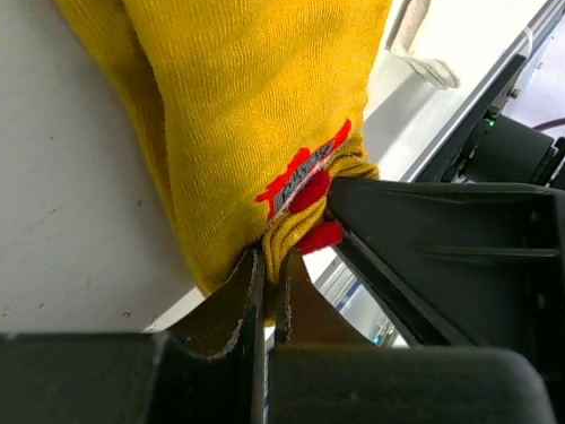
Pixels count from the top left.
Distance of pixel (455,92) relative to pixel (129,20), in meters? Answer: 0.274
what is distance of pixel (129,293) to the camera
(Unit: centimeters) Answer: 11.4
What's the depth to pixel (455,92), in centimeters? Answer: 29.6
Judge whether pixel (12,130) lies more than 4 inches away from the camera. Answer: nope
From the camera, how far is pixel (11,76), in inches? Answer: 2.5
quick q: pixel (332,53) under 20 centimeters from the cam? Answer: yep
